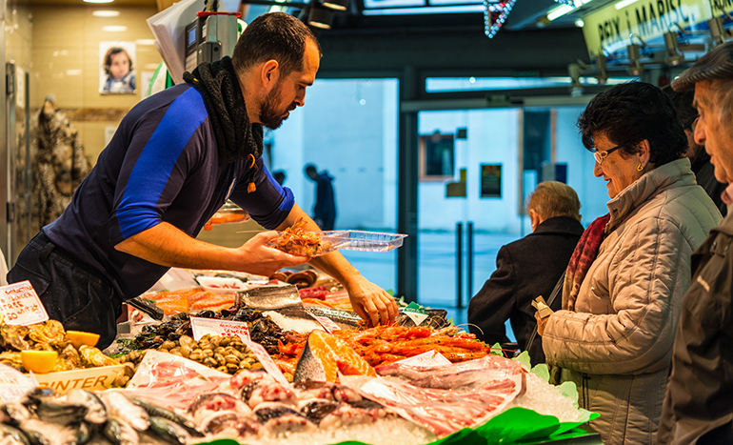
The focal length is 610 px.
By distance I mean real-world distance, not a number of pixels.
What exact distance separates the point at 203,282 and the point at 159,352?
1.96 metres

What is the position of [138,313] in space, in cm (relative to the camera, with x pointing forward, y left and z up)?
(252, 94, -38)

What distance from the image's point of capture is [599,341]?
205 centimetres

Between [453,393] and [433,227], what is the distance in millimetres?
6934

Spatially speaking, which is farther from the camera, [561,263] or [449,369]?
[561,263]

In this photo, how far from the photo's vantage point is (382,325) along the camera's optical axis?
2.34 meters

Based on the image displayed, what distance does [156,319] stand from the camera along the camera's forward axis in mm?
2533

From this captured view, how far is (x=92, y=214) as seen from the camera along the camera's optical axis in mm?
1933

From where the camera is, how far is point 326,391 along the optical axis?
133cm

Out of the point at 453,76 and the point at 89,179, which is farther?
the point at 453,76

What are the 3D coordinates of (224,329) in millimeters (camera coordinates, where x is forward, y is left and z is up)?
(1843, 430, -322)

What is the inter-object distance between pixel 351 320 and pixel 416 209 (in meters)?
6.05

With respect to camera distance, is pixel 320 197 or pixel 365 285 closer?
pixel 365 285

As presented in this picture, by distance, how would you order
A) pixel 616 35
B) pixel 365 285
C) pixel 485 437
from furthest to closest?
pixel 616 35, pixel 365 285, pixel 485 437

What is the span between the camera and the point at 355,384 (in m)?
1.44

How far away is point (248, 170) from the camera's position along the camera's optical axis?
7.62 feet

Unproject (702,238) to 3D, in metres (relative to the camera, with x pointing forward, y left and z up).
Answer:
(2.06, -1.13, -0.05)

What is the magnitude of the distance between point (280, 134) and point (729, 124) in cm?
1139

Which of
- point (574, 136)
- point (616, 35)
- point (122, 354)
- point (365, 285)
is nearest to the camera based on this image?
point (122, 354)

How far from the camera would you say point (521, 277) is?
3.28m

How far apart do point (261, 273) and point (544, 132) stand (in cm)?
625

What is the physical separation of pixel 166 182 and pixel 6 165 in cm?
367

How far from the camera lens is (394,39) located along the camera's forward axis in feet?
28.5
